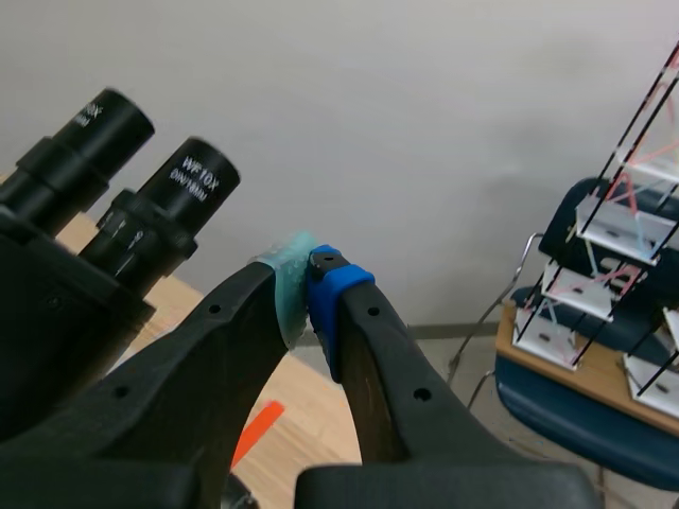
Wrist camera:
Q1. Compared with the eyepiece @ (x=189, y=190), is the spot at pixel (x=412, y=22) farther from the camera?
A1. Yes.

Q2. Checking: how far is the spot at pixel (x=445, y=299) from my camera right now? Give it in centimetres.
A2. Roughly 145.7 cm.

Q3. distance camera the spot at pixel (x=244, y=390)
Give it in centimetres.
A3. Roughly 9.5 cm.

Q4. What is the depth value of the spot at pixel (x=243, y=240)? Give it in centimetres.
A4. Roughly 121.6 cm.

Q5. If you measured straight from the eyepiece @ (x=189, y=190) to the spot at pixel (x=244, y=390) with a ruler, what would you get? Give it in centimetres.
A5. Roughly 9.2 cm.

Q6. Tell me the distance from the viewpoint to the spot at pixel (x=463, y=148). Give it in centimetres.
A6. Roughly 109.8 cm.

